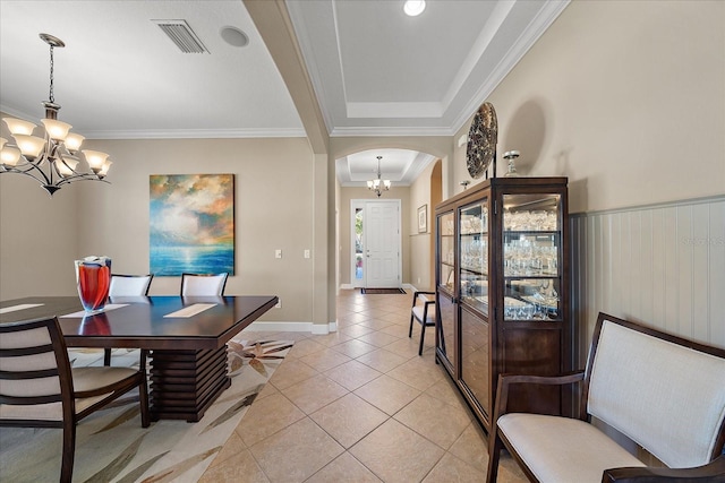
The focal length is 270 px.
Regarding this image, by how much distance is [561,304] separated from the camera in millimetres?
1600

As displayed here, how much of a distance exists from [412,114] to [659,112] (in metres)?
2.52

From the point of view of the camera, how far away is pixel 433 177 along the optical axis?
5.45 meters

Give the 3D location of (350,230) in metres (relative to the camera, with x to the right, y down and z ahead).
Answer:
(-0.32, -0.31, 7.33)

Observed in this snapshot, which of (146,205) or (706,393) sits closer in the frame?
(706,393)

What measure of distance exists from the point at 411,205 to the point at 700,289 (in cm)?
618

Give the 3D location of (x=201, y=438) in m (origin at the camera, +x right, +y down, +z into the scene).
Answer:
(-1.07, 1.31, 1.79)

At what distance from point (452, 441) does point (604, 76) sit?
7.62ft

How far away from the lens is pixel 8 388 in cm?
137

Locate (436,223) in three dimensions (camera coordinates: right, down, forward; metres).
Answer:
(0.83, -0.20, 3.02)

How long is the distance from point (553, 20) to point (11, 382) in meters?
3.78

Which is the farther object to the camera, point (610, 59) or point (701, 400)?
point (610, 59)

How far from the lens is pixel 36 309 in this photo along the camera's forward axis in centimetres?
224

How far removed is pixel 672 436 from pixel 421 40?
282cm

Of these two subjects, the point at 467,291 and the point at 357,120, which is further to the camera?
the point at 357,120

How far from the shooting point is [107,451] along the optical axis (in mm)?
1668

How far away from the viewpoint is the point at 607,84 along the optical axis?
1.44m

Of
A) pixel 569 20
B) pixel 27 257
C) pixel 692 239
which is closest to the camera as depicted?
pixel 692 239

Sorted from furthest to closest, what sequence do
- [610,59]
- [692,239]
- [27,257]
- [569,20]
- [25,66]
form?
[27,257] → [25,66] → [569,20] → [610,59] → [692,239]

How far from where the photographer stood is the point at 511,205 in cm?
172

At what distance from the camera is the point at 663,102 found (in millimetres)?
1177

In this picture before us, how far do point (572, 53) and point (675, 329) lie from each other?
1616mm

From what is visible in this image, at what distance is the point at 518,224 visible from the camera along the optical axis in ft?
5.70
